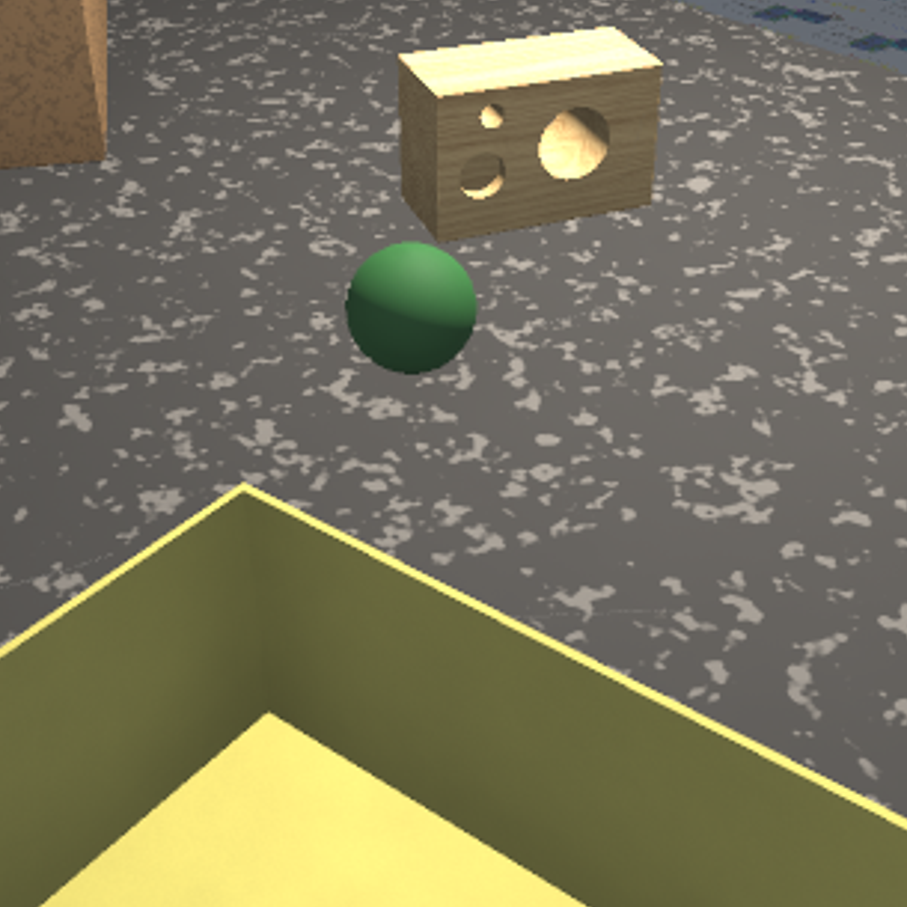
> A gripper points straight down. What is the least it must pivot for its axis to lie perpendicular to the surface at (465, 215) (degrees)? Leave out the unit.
90
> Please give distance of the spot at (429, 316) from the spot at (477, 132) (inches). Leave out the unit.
4
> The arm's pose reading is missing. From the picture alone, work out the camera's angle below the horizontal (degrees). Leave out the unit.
36
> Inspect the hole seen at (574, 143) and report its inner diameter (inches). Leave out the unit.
1
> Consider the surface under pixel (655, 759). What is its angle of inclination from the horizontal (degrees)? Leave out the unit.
90
